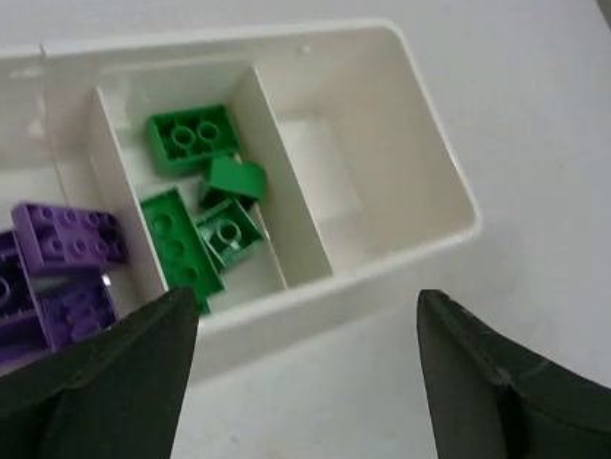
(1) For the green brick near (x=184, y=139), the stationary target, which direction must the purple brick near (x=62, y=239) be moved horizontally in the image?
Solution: Right.
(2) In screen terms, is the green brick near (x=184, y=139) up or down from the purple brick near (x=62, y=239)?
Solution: Up.
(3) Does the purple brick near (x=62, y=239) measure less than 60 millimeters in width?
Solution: Yep.
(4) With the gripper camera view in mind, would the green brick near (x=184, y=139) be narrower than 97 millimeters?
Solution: Yep.
